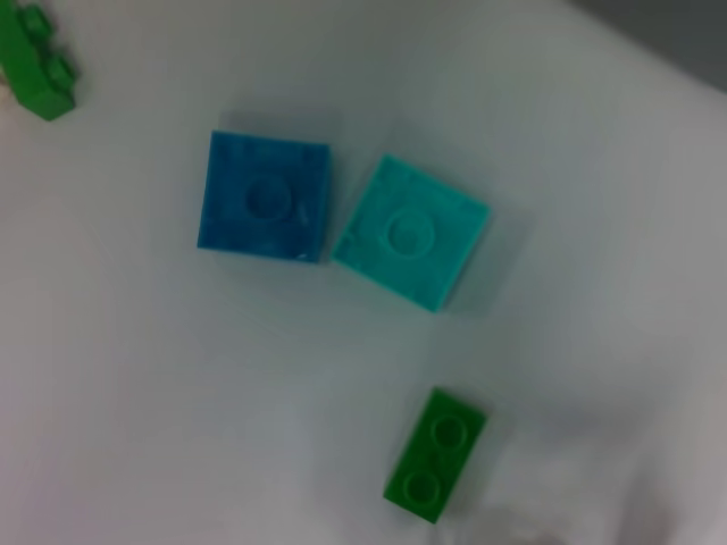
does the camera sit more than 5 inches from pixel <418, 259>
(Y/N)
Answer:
Y
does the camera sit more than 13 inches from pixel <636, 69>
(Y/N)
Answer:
N
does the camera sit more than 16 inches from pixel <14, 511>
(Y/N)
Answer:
N
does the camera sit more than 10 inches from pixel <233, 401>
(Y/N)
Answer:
N
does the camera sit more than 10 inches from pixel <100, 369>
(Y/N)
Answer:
N
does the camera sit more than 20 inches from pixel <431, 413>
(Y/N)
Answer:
N
